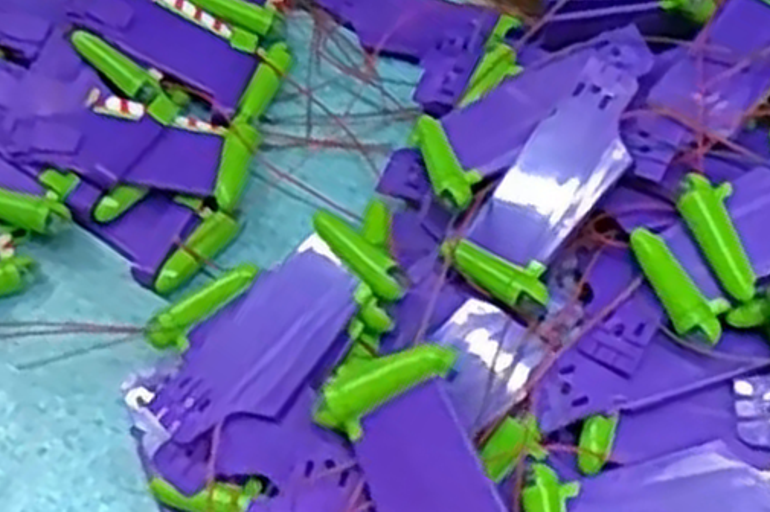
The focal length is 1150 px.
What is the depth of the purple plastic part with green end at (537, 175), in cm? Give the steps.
Edge pixels: (620, 69), (485, 293)
Actual span ≈ 8.9 cm
Span in pixels = √((620 − 485)² + (293 − 69)²) = 262 px
Depth = focal length × actual span / span in pixels = 1150 × 8.9 / 262 = 39.1 cm
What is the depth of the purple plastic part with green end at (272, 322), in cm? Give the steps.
Edge pixels: (140, 407), (389, 244)
Actual span ≈ 9.9 cm
Span in pixels = √((389 − 140)² + (407 − 244)²) = 298 px
Depth = focal length × actual span / span in pixels = 1150 × 9.9 / 298 = 38.2 cm
